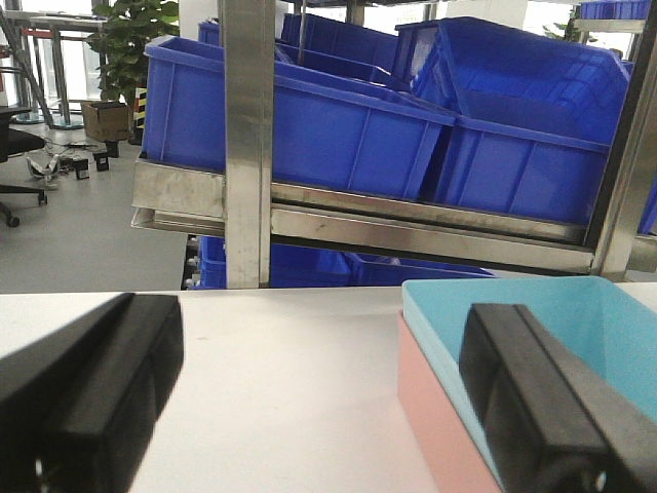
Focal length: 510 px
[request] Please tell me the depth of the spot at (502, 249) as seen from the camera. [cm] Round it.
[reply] 83 cm
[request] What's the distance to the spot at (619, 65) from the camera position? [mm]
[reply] 996 mm
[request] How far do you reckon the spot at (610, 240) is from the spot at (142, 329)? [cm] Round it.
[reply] 90 cm
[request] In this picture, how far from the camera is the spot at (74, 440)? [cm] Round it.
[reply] 7 cm
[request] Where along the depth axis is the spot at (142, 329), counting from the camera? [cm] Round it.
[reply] 10 cm
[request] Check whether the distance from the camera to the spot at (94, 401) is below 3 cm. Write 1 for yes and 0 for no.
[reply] 0
